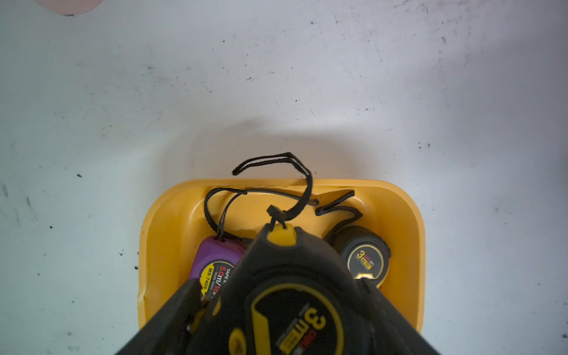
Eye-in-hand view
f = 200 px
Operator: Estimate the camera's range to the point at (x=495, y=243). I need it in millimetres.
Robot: around 254 millimetres
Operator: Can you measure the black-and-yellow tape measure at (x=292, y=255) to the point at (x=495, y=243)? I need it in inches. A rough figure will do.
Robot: around 13 inches
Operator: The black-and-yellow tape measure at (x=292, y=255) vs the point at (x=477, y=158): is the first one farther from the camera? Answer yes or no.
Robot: no
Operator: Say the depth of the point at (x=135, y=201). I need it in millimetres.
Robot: around 222 millimetres
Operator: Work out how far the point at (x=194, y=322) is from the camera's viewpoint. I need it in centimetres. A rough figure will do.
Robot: around 8 centimetres
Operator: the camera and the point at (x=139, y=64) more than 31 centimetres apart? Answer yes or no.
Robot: no
